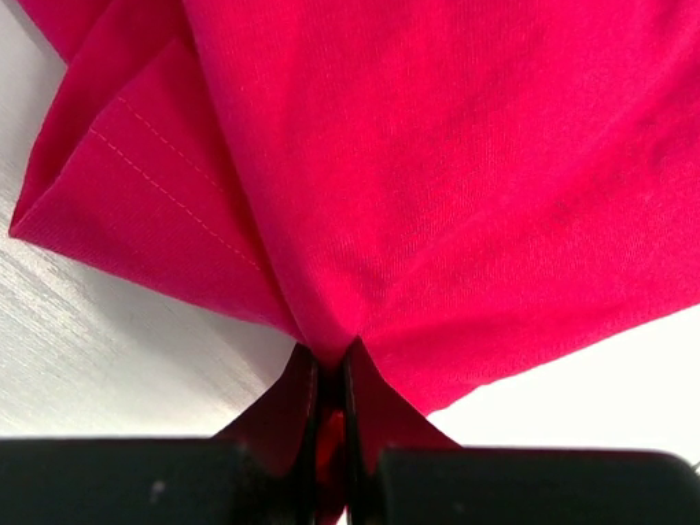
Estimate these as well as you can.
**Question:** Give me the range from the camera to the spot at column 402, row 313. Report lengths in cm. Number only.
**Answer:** 13.9

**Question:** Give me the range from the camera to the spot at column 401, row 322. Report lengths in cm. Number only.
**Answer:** 14.1

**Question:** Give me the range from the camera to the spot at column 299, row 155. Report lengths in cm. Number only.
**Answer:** 11.2

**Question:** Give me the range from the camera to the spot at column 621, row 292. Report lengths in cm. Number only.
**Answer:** 15.8

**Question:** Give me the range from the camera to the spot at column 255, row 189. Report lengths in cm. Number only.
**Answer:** 11.3

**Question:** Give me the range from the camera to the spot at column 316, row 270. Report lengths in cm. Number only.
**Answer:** 12.1

